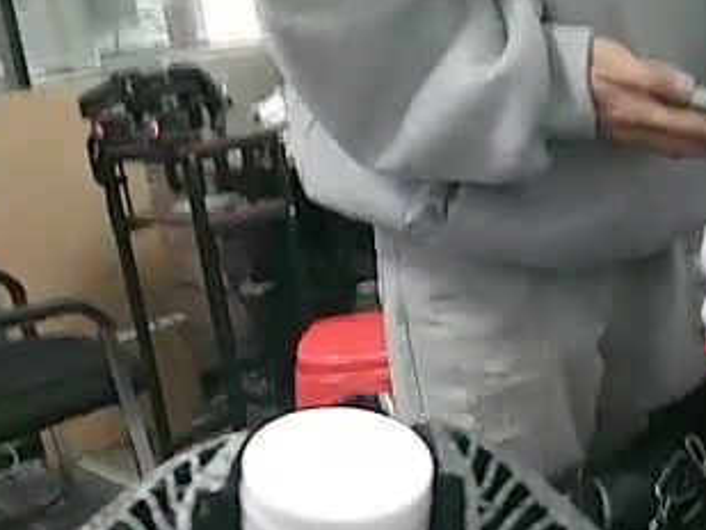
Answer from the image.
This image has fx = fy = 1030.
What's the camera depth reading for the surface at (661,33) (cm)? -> 71.5cm
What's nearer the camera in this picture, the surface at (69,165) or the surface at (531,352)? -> the surface at (531,352)
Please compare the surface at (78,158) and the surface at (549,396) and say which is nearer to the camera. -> the surface at (549,396)
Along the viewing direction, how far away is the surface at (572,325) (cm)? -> 85.3cm
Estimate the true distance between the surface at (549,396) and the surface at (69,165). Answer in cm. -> 191.1cm
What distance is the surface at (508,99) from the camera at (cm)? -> 66.0cm
